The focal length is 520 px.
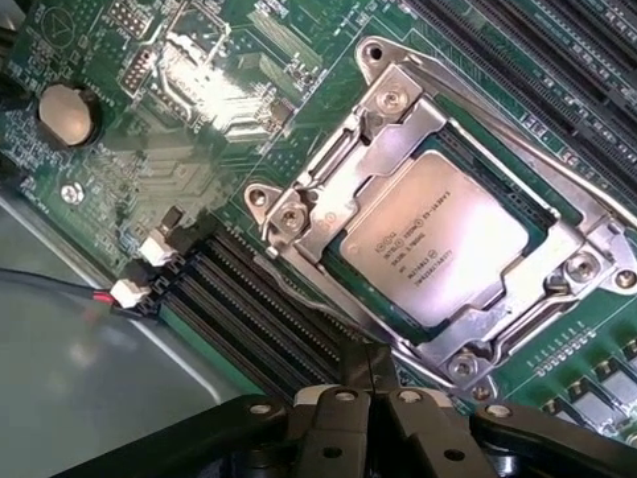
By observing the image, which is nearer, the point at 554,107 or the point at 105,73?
the point at 554,107

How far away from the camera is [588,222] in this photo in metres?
0.14

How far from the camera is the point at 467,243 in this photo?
146 mm

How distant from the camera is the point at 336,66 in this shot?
0.484 ft

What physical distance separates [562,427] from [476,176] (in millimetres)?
69

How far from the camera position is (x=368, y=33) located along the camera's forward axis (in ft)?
0.47

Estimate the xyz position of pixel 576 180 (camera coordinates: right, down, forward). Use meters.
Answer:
(0.069, -0.016, 0.138)

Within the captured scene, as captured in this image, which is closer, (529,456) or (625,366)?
(529,456)

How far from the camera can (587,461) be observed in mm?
87

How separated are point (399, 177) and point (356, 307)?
46 mm

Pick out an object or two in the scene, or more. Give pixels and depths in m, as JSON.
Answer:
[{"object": "small flat silvery square cpu", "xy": [444, 244], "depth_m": 0.148}, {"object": "metal-framed socket", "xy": [584, 270], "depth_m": 0.142}]

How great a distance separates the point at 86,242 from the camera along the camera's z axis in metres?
0.19

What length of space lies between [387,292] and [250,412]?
0.217ft

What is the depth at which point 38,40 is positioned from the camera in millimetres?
170

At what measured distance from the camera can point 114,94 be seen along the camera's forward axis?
0.554 feet

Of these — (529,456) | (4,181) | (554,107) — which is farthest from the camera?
(4,181)

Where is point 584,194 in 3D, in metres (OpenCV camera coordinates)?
(0.072, -0.012, 0.139)

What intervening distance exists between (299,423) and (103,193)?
11.5 cm
